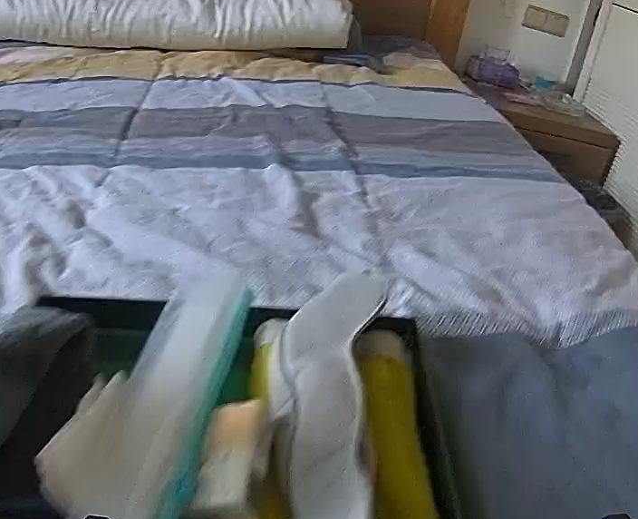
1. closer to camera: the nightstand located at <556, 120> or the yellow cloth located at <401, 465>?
yellow cloth
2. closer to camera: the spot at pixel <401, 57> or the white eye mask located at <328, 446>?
white eye mask located at <328, 446>
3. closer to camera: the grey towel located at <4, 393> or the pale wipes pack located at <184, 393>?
grey towel
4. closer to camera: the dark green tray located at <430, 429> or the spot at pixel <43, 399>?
spot at pixel <43, 399>
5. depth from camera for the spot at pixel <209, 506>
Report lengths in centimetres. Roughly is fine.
27
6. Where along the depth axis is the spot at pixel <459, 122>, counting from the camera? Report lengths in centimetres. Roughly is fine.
98
